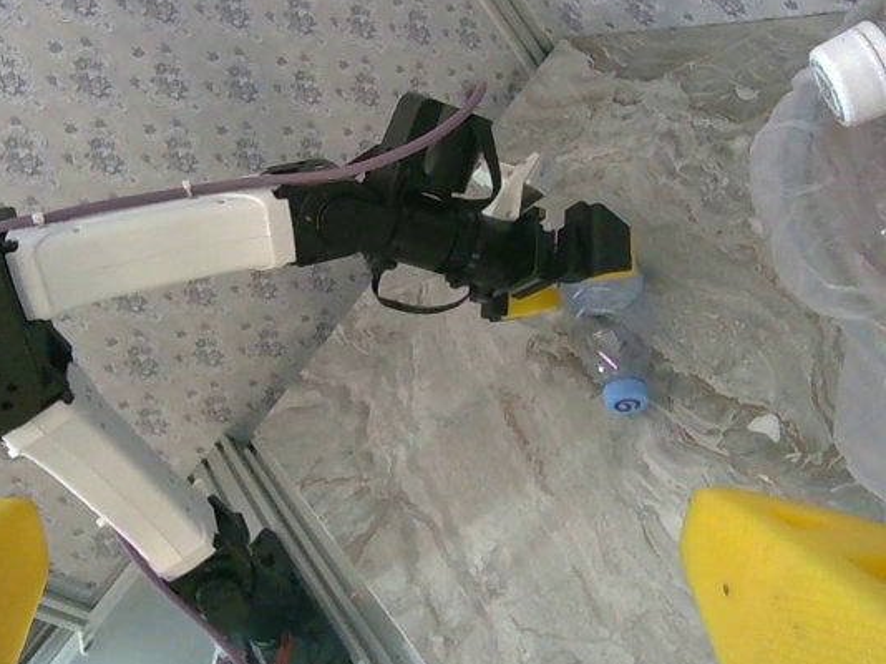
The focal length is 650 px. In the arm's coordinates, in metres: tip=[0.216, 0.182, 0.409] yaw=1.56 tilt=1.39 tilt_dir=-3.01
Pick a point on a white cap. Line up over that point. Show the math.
White cap: at (847, 65)
Spot straight below the gripper: below the picture
Error right in the picture ≈ 0.127 m
Error up in the picture ≈ 0.148 m
Picture right, in the arm's axes = (cos(yaw), sin(yaw)) = (cos(1.56), sin(1.56)) = (0.011, 1.000)
Picture up, in the arm's axes = (-sin(yaw), cos(yaw)) = (-1.000, 0.011)
Move = error right · picture right + error up · picture up = 0.127 · (0.011, 1.000) + 0.148 · (-1.000, 0.011) = (-0.147, 0.129) m
Target = tip + move = (0.216, 0.182) + (-0.147, 0.129) = (0.069, 0.311) m
Distance to move = √((-0.147)² + 0.129²) = 0.196 m
Already lined up (within 0.02 m)? 0.196 ≥ 0.02, so no
